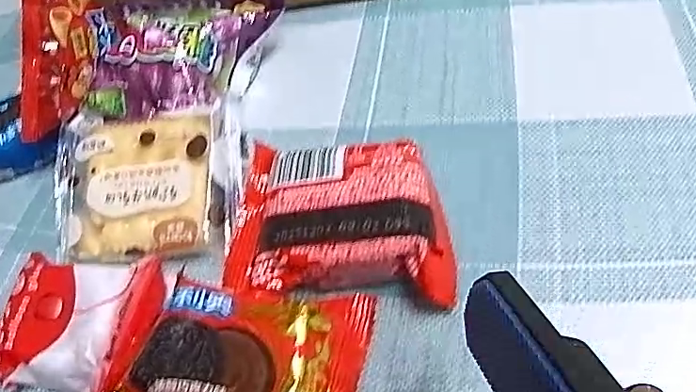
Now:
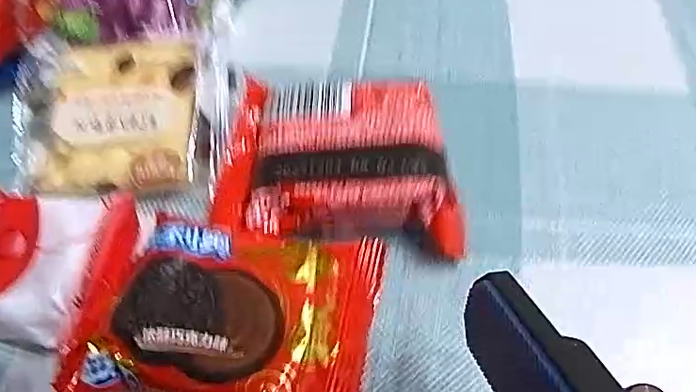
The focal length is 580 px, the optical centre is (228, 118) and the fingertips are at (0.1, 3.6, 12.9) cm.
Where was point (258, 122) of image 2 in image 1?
[264, 187]
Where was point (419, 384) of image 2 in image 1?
out of view
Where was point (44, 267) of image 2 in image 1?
[78, 327]
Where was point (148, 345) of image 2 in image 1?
out of view
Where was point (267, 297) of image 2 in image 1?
[261, 350]
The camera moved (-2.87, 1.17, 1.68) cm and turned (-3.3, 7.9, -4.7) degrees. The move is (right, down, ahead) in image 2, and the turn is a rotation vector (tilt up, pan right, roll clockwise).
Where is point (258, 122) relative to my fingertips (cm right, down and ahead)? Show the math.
Same point in image 1: (264, 187)
Lens distortion: small
Corrected for the turn = (264, 187) rotated by (3.3, -7.9, 4.7) degrees = (180, 153)
Parallax in x = 180 − 258 = -78 px
Pixels from centre = 180 − 228 = -48 px
Depth = (focal length × move right − pixels from centre × move ahead) / parallax = (580 × (-2.87) − (-48) × 1.68) / (-78) = (-1664.6 − (-80.64)) / (-78) = -1583.96 / (-78) = 20.3 cm
Right of the camera = (x − centre x) × depth / focal length = (258 − 228) × 20.3 / 580 = 1.1 cm
Down from the camera = (y − centre y) × depth / focal length = (122 − 118) × 20.3 / 580 = 0.1 cm
Offset = (right, down, depth) − fingertips = (1.1, 0.1, 20.3) − (0.1, 3.6, 12.9) = (1.0, -3.5, 7.4) cm
Would the fingertips close on that exact spot? no
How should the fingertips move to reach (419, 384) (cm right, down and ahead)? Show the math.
Same point in image 1: out of view, so can't triangulate
Estimated depth ≈ 14.8 cm
Right of the camera ≈ 5.5 cm
Down from the camera ≈ 7.7 cm
Offset = (right, down, depth) − fingertips = (5.5, 7.7, 14.8) − (0.1, 3.6, 12.9) = (5.4, 4.1, 1.9) cm
Would the fingertips close on that exact spot? no
